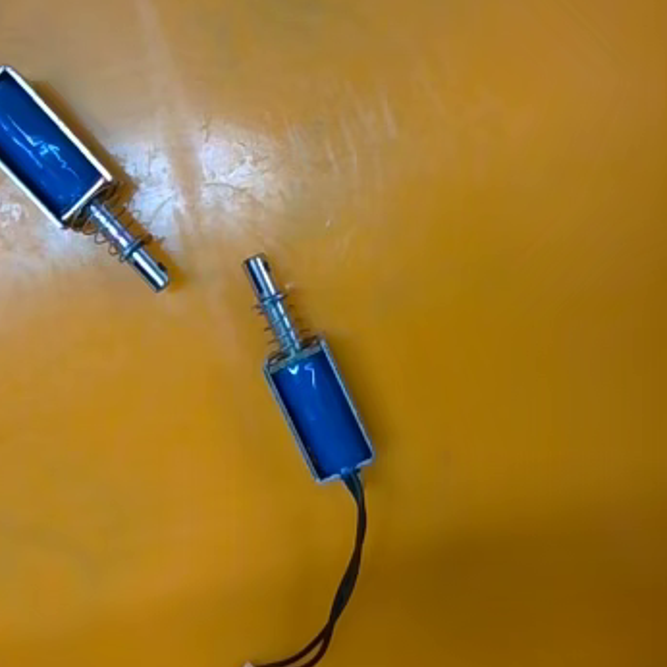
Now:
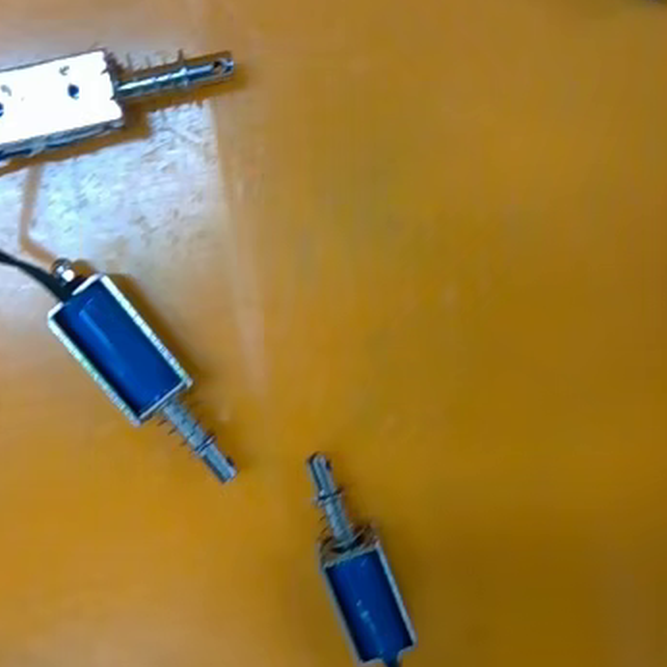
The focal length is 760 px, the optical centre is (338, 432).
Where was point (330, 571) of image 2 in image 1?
[276, 378]
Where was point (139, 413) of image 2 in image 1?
[60, 215]
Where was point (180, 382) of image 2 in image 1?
[100, 180]
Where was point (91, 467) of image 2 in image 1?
[26, 291]
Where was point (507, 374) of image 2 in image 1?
[447, 158]
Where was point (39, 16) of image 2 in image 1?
out of view
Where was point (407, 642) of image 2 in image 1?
[365, 455]
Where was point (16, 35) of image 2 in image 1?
out of view
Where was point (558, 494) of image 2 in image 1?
[513, 288]
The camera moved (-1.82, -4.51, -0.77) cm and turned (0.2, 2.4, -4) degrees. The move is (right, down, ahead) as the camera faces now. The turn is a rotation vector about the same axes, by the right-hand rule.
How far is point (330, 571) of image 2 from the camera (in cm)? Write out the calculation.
Match in image 1: (276, 378)
Lens distortion: small
Corrected for the turn = (276, 378) rotated by (-0.2, -2.4, 4) degrees = (248, 375)
Disparity in y = 375 - 571 = -196 px
Pixels from centre = 375 - 432 = -57 px
Depth = (focal length * move down - pixels from centre * move ahead) / disparity = (760 * (-4.51) - (-57) * (-0.77)) / (-196) = (-3427.6 - 43.89) / (-196) = -3471.49 / (-196) = 17.7 cm
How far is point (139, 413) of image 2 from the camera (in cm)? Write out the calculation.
Match in image 1: (60, 215)
Lens distortion: small
Corrected for the turn = (60, 215) rotated by (-0.2, -2.4, 4) degrees = (40, 194)
Disparity in y = 194 - 413 = -219 px
Pixels from centre = 194 - 432 = -238 px
Depth = (focal length * move down - pixels from centre * move ahead) / disparity = (760 * (-4.51) - (-238) * (-0.77)) / (-219) = (-3427.6 - 183.26) / (-219) = -3610.86 / (-219) = 16.5 cm
